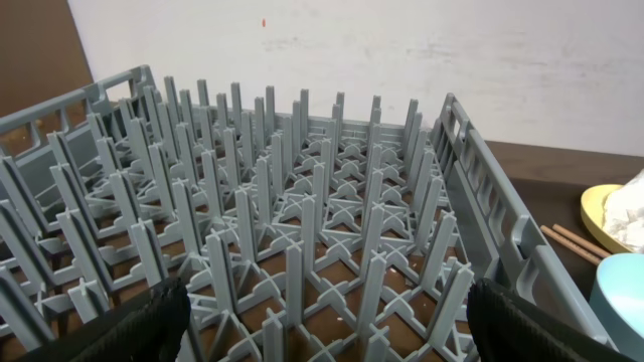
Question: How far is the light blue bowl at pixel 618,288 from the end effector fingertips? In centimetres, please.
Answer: about 32.1 cm

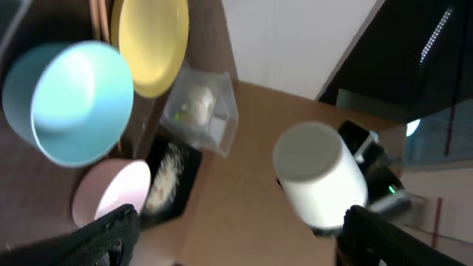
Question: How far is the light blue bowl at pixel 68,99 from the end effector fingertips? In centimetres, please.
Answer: about 25.0 cm

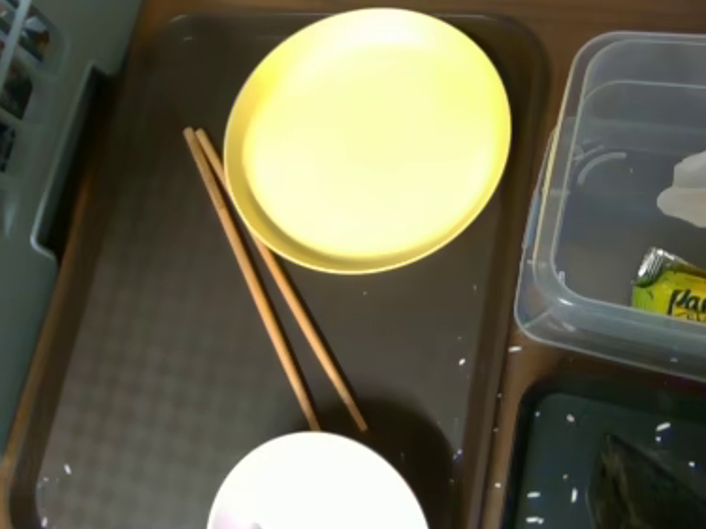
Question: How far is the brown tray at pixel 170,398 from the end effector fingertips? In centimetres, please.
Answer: about 32.6 cm

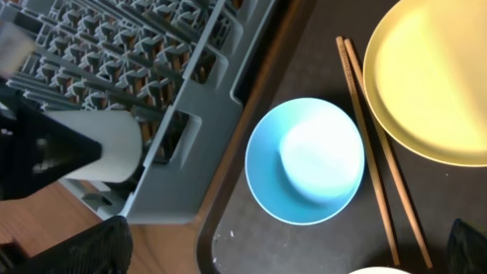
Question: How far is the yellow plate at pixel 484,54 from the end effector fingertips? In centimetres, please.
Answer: about 29.5 cm

